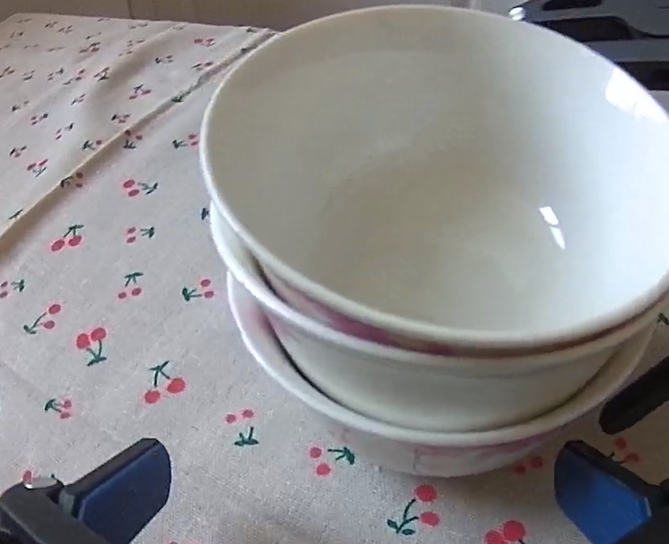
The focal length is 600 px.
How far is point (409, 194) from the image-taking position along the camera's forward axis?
0.546ft

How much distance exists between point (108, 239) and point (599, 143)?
19.6 centimetres

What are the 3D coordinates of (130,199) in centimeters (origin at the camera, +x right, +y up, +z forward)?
(-9.3, 3.3, 26.4)

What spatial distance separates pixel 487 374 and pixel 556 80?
9.3 cm

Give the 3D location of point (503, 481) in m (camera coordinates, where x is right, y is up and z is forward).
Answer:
(0.048, -0.060, 0.161)

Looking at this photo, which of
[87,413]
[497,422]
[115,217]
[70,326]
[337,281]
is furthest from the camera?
[115,217]

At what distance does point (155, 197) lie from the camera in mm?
264

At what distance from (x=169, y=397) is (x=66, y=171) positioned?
15.4 centimetres

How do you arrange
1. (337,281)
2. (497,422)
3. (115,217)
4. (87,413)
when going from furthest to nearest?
(115,217)
(87,413)
(337,281)
(497,422)

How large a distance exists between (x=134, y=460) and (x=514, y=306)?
0.324ft

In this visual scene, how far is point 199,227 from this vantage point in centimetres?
24.8

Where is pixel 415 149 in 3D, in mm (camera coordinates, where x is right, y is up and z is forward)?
(22, 34, 166)

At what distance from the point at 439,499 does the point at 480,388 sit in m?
0.069

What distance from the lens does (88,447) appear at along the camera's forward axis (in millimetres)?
176

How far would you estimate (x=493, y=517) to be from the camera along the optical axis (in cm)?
15.3

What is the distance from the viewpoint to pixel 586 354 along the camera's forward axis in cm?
9.6

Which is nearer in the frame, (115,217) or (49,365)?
(49,365)

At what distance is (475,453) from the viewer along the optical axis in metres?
0.124

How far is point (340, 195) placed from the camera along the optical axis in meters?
0.160

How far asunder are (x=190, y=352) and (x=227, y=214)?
110 mm

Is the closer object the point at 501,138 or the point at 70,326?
the point at 501,138

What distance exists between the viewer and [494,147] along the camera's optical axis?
0.535ft

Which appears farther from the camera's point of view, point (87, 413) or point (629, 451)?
point (87, 413)
